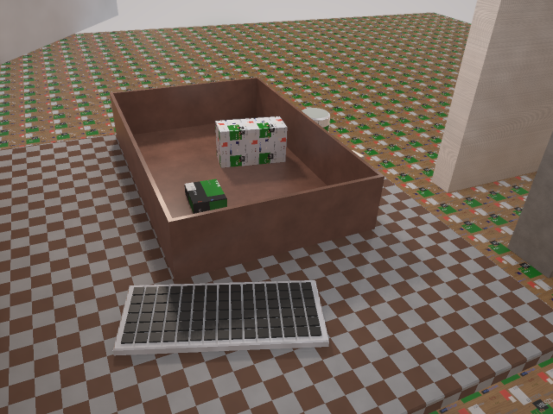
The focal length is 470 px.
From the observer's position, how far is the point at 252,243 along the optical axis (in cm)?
81.5

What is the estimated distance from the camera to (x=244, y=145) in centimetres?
109.4

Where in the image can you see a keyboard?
[220, 317]

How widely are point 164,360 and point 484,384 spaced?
1.460 ft

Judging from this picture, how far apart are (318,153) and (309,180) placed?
0.066 m

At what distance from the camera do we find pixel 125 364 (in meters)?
0.642

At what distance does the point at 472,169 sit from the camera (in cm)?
245.0

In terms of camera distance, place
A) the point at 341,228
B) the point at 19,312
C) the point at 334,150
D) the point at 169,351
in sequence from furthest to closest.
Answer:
the point at 334,150
the point at 341,228
the point at 19,312
the point at 169,351

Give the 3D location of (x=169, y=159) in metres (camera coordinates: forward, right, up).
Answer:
(1.134, -0.257, 0.113)

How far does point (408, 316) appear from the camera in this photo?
2.422 ft

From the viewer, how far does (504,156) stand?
2506 millimetres

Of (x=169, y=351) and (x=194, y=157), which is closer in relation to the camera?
(x=169, y=351)

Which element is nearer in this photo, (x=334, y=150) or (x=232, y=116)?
(x=334, y=150)

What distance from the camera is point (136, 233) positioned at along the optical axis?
89.0 cm

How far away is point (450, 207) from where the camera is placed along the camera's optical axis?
7.720ft

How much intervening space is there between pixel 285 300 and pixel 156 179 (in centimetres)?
47.4

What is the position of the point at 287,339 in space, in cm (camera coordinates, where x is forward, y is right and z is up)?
(67.2, 1.5, -18.9)

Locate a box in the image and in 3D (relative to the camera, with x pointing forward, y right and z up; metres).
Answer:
(205,196), at (0.954, -0.144, 0.022)

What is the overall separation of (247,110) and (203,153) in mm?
252
